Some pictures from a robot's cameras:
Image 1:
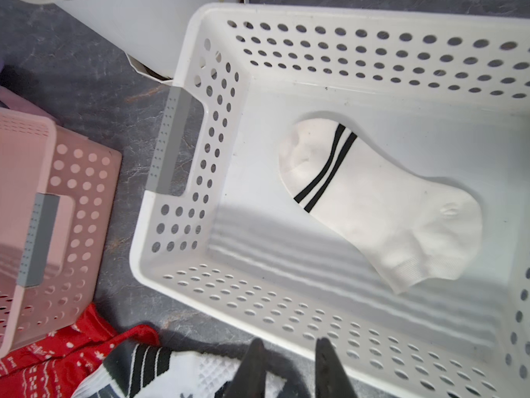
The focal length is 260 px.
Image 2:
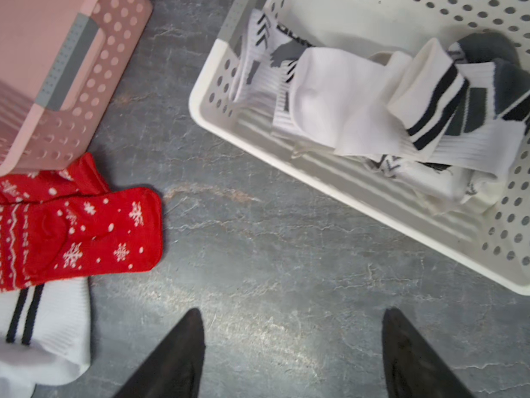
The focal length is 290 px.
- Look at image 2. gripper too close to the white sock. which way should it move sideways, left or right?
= right
